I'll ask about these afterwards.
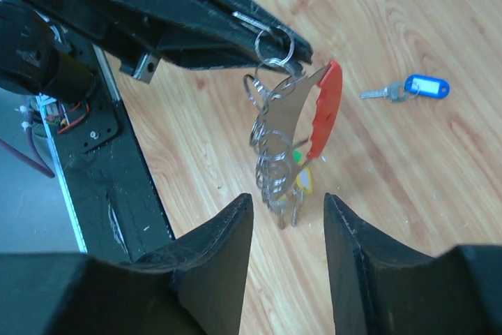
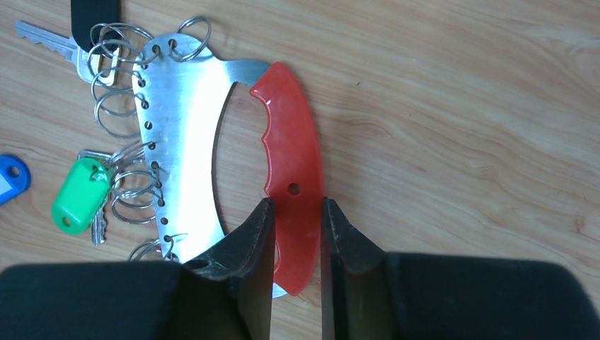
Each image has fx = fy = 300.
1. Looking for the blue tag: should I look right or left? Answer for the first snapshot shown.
right
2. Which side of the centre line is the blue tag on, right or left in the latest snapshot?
left
